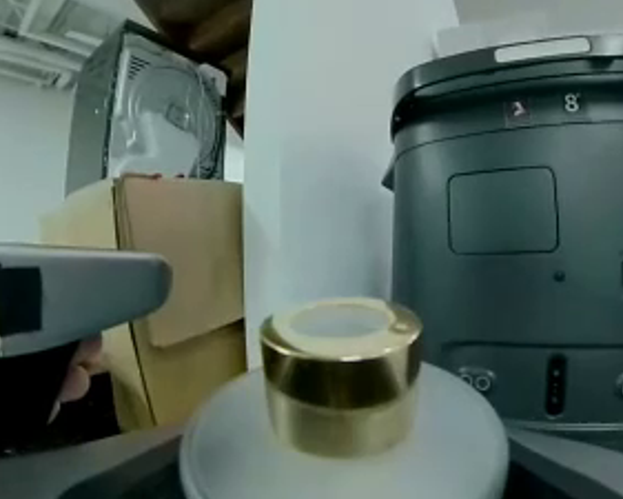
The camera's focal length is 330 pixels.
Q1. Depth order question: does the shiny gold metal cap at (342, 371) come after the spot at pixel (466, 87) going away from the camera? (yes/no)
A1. No.

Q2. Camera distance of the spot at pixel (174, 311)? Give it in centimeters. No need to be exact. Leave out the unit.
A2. 50

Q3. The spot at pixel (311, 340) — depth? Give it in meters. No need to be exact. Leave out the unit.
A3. 0.07

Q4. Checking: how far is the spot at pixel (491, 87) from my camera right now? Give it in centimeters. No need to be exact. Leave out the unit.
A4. 43

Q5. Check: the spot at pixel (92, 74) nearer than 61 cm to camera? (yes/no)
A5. No.

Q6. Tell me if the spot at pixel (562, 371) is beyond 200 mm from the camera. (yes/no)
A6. Yes.

